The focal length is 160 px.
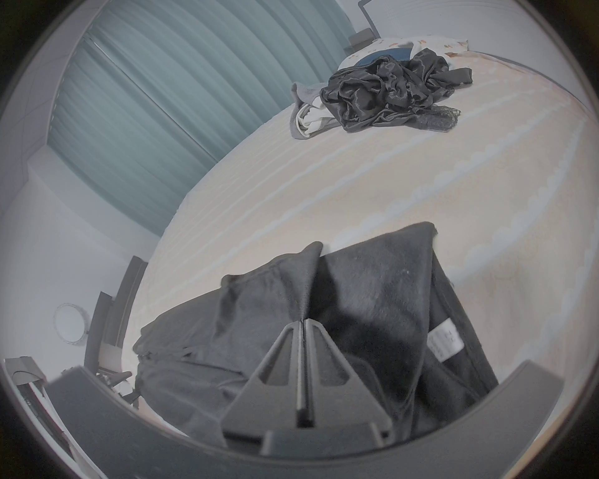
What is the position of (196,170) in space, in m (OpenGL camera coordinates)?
(-1.097, 0.742, -1.459)

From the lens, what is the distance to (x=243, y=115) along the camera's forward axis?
1164 millimetres

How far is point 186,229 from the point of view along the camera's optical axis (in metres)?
0.587

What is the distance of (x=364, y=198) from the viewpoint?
17.0 cm

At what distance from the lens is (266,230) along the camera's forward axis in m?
0.241

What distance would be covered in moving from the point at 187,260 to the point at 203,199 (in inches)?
15.27

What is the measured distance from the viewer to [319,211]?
0.198 metres

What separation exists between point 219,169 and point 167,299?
2.624ft

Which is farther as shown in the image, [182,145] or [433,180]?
[182,145]

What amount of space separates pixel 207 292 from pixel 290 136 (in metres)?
0.455

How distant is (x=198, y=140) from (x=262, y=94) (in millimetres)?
735

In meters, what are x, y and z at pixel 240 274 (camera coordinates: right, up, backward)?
(-0.086, -0.050, -0.224)

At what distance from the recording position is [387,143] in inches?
7.53

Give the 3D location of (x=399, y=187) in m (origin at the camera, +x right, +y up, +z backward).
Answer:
(0.105, 0.055, -0.150)

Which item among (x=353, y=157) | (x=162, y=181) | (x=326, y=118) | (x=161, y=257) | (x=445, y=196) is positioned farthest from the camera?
(x=162, y=181)

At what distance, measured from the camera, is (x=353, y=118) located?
240 millimetres

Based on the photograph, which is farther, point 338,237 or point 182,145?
point 182,145

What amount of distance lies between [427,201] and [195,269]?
428 mm

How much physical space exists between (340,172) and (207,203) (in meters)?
0.551

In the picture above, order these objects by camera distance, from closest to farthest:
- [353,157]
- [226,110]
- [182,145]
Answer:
[353,157] < [226,110] < [182,145]

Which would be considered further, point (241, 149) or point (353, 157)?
point (241, 149)

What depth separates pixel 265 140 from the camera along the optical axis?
1.915 ft

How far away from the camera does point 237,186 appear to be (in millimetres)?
443
